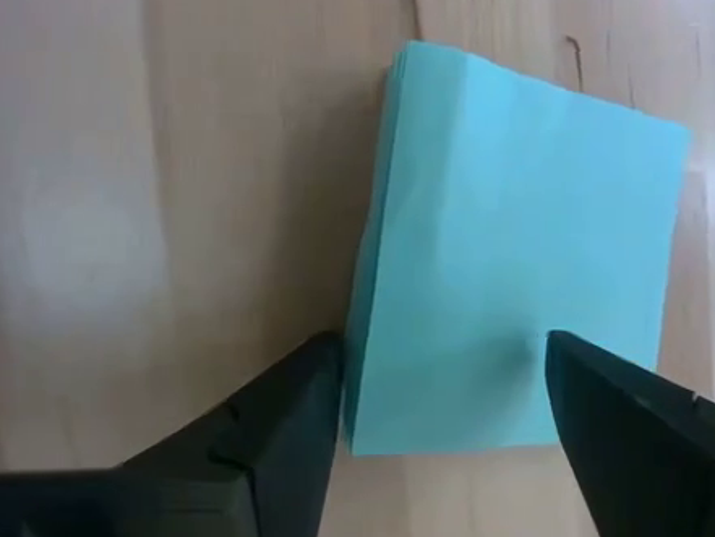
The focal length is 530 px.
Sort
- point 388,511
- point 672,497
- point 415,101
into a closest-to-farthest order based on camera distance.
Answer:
point 672,497, point 415,101, point 388,511

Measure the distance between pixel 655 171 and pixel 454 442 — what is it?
6.9cm

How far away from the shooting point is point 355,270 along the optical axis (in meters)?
0.11

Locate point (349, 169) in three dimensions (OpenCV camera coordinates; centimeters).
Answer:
(-0.1, -2.0, 10.8)

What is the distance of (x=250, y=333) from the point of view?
0.11 metres

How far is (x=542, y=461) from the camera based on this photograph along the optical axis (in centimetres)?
11.8

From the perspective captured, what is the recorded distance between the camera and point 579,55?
0.12 meters

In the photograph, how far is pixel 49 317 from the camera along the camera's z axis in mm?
99

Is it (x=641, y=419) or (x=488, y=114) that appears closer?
(x=641, y=419)

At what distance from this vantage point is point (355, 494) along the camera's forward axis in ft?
0.36

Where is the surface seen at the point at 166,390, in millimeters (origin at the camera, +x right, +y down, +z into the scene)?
(-36, 23, 103)

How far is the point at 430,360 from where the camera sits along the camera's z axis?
9.7cm

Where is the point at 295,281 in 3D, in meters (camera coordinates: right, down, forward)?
(-0.012, 0.003, 0.107)

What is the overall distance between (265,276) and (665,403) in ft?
0.24

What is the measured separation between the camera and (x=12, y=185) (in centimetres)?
9.7

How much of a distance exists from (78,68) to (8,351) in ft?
0.17

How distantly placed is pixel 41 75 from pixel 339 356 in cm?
7.2

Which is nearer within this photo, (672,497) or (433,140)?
(672,497)

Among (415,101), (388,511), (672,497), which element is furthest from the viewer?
(388,511)

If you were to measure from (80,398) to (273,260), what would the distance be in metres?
0.04

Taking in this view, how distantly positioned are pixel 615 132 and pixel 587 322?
0.127ft

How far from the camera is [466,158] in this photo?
9.3 cm

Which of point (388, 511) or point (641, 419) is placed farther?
point (388, 511)
